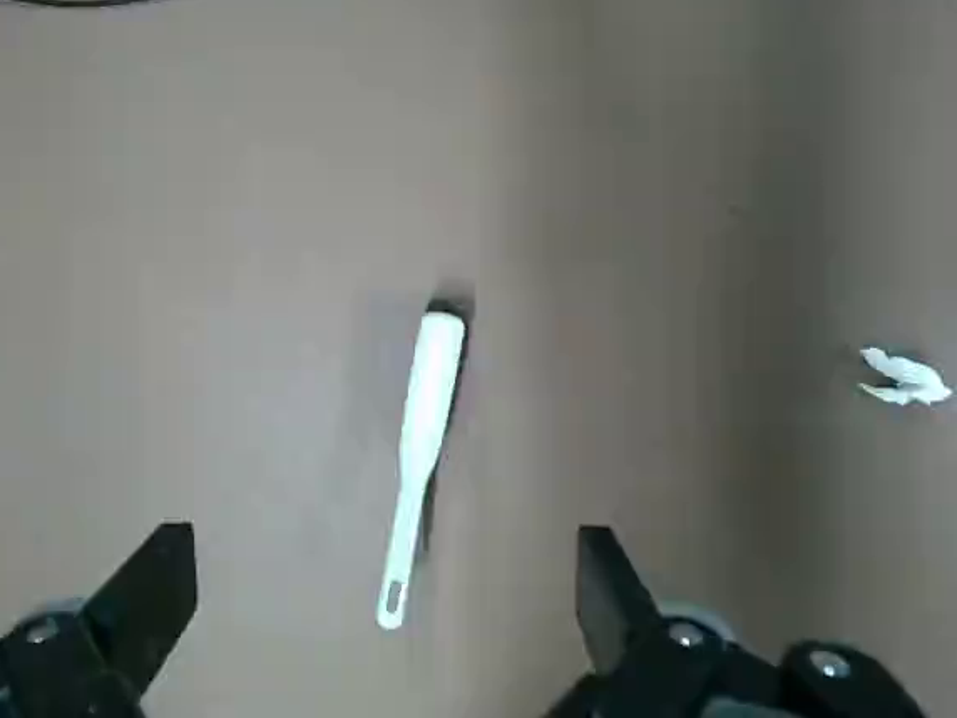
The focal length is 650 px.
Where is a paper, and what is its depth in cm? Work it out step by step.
Location: (917, 384)
Edges: (896, 403), (910, 360)
Size in the image = √((910 − 896)² + (403 − 360)²) = 45 px
Physical size ≈ 4.1 cm
Depth = focal length × physical size / size in the image = 650 × 4.1 / 45 = 59.2 cm
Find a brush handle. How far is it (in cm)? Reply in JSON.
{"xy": [409, 507], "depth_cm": 54.9}
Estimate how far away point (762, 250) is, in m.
0.591
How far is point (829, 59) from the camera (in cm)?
57.4
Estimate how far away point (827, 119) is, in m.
0.579
